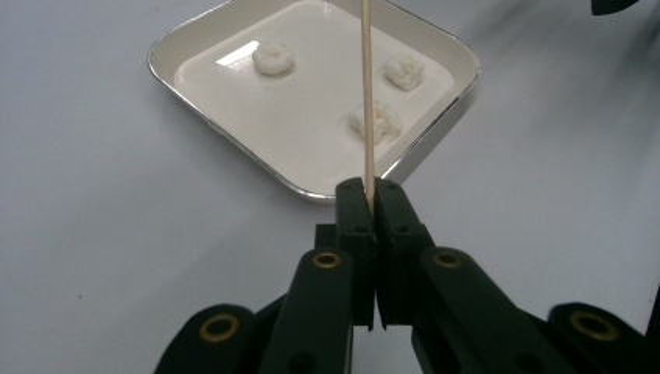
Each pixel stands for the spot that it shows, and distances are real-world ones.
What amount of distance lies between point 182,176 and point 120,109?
59mm

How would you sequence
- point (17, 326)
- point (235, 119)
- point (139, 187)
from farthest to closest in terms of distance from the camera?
point (235, 119) → point (139, 187) → point (17, 326)

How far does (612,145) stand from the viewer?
196mm

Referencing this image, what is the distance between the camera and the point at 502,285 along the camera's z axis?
0.475 feet

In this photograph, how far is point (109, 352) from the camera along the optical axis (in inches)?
4.70

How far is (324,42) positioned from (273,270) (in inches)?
6.08

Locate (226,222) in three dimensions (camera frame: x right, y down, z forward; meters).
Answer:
(-0.046, 0.016, 0.151)

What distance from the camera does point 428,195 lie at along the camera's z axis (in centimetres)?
16.7

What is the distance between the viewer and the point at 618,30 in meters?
0.265

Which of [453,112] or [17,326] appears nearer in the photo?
[17,326]

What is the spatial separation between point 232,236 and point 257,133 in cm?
5.8

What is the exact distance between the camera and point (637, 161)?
191 millimetres

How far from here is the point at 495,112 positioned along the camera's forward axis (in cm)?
20.4

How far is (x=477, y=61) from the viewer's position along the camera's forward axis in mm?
199

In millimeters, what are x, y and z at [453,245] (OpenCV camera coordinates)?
(57, 27, 153)

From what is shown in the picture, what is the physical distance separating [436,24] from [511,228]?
6.61 inches

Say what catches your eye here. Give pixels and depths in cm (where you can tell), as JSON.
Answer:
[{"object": "thin wooden skewer", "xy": [368, 94]}, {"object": "tray", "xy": [195, 89], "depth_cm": 19.0}]

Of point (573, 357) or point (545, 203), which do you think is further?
point (545, 203)
